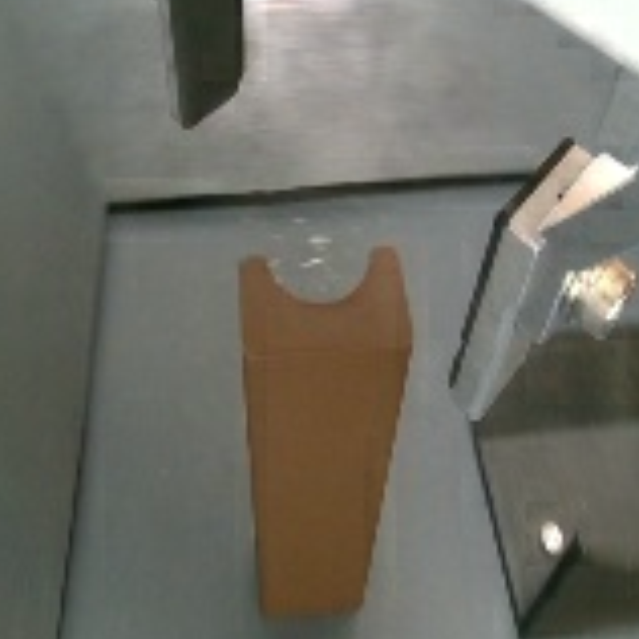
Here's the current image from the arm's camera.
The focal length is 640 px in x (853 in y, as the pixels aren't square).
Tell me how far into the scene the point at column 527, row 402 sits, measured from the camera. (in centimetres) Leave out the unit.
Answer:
32.9
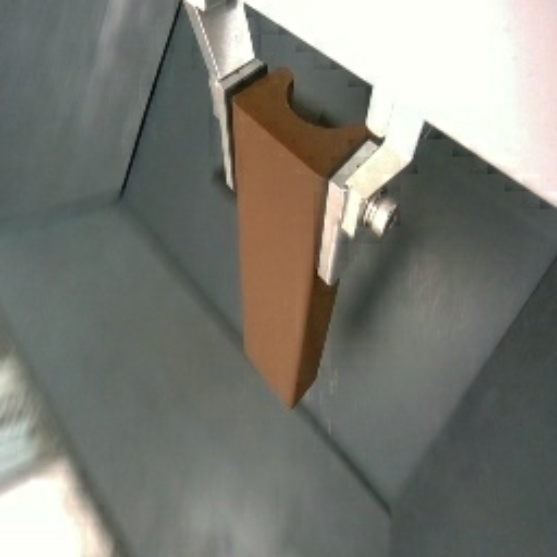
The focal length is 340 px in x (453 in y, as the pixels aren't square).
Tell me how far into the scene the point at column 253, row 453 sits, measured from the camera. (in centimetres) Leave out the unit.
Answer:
37.6
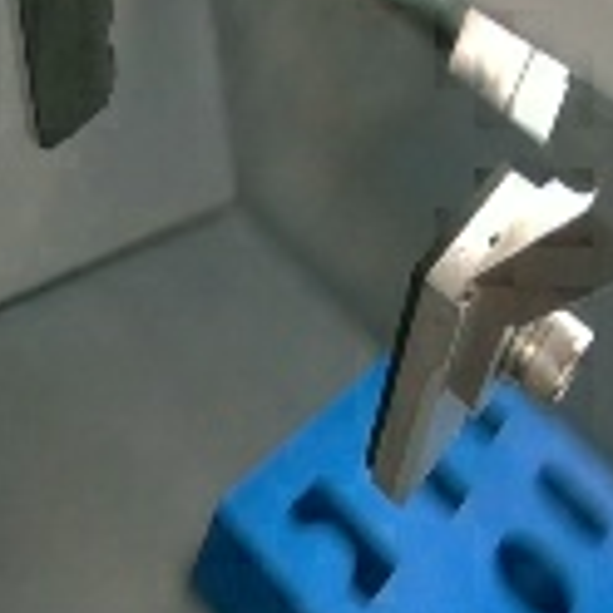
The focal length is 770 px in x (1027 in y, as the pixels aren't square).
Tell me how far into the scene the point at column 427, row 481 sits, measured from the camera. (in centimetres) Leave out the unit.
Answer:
43.5
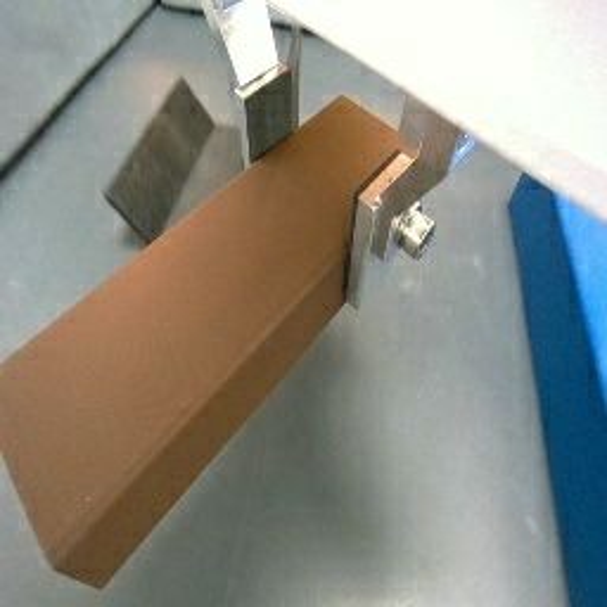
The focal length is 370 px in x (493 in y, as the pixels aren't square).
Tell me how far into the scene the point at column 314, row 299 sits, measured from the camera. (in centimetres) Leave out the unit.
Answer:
11.9
